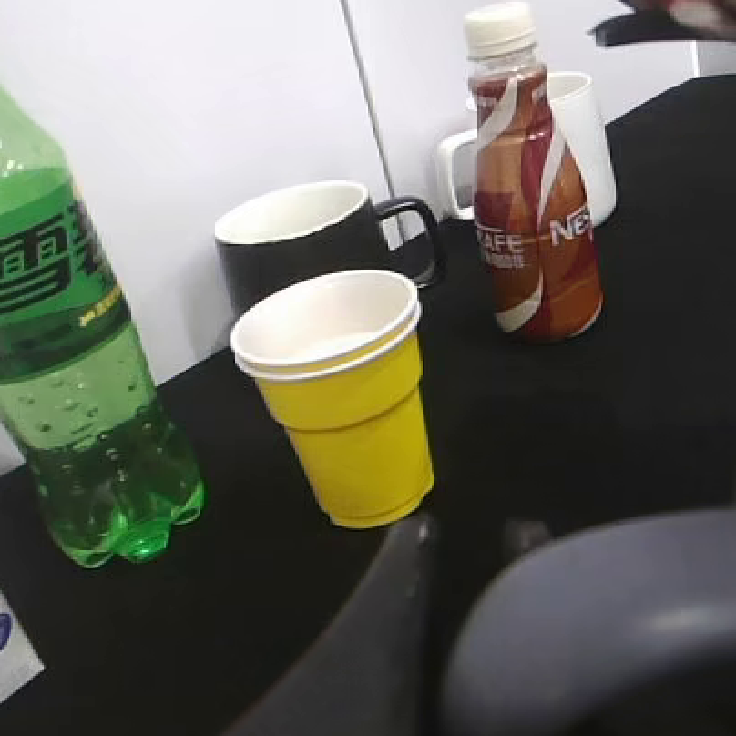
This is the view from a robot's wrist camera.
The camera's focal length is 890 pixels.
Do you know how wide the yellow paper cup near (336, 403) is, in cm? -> About 5.7 cm.
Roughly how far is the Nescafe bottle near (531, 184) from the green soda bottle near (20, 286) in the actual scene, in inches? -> ~8.7 in
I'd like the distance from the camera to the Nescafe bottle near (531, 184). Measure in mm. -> It's roughly 415 mm from the lens.
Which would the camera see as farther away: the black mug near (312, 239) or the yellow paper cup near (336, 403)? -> Farther: the black mug
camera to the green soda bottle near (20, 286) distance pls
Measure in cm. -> Its depth is about 30.0 cm.
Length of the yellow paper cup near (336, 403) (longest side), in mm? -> About 99 mm.
